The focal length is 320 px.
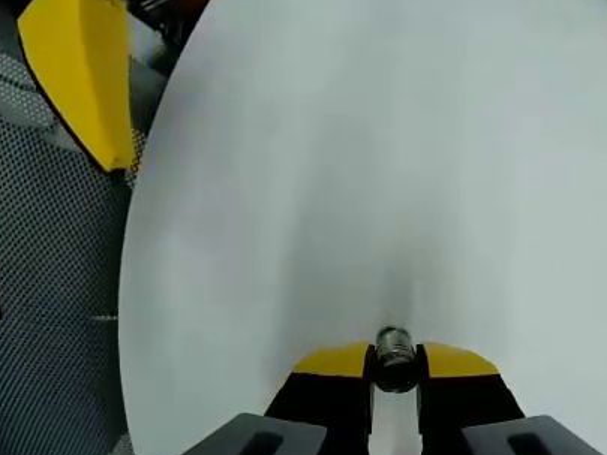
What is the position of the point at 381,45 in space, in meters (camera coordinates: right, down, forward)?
(0.044, -0.116, 0.175)

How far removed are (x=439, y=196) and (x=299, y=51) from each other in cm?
13.1

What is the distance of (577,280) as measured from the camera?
122mm

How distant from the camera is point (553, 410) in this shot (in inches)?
4.43

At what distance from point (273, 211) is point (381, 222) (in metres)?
0.057

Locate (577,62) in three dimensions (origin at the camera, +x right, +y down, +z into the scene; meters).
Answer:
(0.188, -0.121, 0.140)

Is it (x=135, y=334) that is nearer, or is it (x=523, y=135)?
(x=523, y=135)

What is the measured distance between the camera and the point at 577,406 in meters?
0.108

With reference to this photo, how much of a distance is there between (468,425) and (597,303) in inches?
5.40

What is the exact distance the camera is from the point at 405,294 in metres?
0.146

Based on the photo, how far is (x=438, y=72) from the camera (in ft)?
0.533

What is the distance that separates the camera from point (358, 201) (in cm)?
16.0

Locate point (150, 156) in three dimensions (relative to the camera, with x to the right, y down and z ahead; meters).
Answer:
(-0.109, -0.046, 0.200)

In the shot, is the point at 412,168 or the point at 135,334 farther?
the point at 135,334

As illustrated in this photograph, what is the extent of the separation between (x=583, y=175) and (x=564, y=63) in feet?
0.292

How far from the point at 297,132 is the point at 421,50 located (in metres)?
0.095

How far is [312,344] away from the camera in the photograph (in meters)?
0.153

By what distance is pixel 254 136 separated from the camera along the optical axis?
18.1 cm

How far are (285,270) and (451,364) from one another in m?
0.097

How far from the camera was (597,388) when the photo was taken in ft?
0.348
